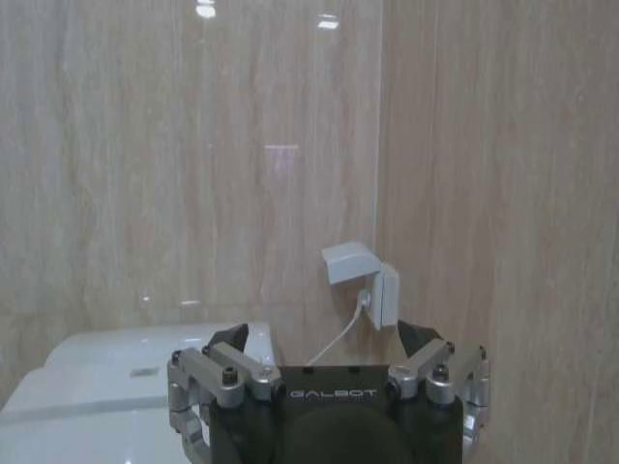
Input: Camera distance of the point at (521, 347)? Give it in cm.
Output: about 33.2 cm
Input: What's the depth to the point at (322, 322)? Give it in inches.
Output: about 30.6 in
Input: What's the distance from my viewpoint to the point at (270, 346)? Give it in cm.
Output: about 60.1 cm
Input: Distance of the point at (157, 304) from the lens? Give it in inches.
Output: about 28.8 in
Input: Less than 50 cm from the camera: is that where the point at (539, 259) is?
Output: yes
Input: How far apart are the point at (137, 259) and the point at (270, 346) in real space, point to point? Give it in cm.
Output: about 36.1 cm
